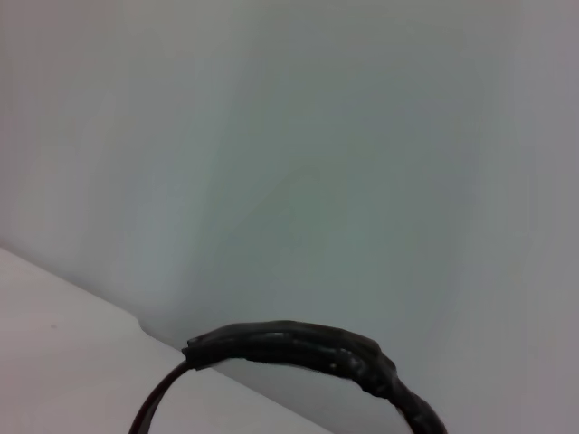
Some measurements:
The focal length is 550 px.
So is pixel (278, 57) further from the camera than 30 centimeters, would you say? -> Yes.
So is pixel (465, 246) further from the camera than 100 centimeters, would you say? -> No.
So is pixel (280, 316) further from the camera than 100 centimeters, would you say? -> No.
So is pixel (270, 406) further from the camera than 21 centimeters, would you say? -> Yes.
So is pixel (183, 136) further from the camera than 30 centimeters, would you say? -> Yes.
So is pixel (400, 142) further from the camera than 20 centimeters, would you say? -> Yes.
